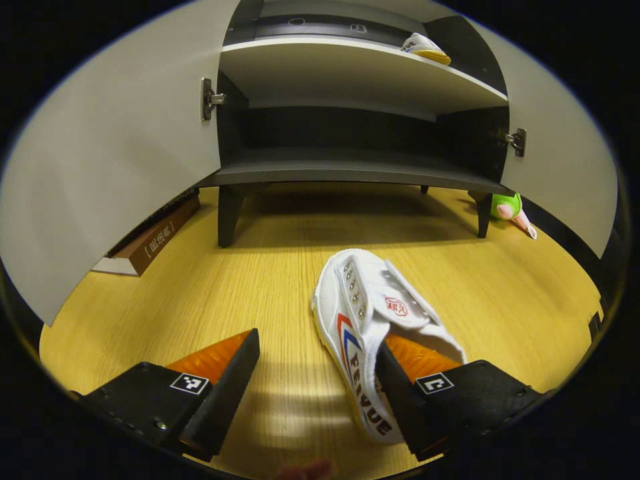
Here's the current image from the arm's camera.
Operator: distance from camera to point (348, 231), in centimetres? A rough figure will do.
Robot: 34
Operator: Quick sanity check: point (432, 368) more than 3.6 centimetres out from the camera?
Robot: Yes.
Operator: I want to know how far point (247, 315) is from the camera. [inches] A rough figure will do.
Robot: 8
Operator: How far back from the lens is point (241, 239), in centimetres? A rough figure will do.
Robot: 33
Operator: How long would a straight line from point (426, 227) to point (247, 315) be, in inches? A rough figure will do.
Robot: 13
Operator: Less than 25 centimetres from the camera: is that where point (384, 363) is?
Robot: Yes.
